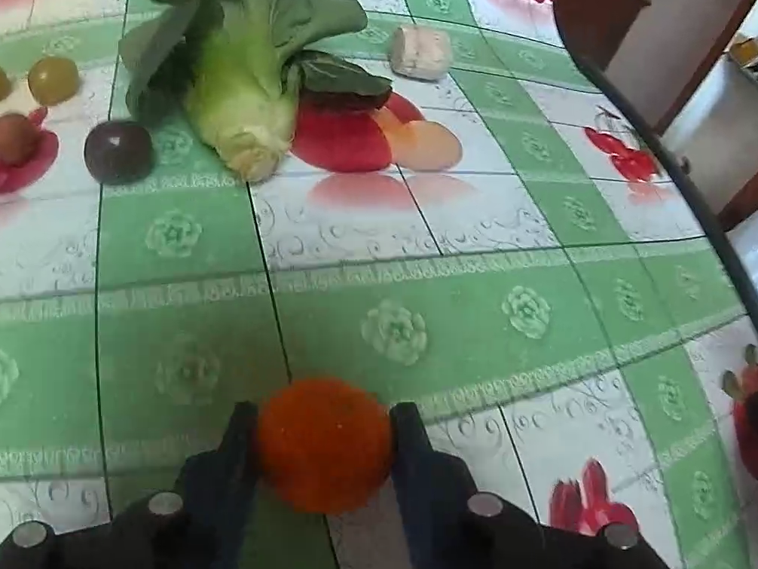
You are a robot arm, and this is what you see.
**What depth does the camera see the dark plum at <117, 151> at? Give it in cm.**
15.3

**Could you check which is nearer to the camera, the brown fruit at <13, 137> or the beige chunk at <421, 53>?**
brown fruit

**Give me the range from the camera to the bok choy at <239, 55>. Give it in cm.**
15.7

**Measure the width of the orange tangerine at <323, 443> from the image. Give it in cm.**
3.1

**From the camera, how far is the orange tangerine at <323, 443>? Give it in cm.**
10.0

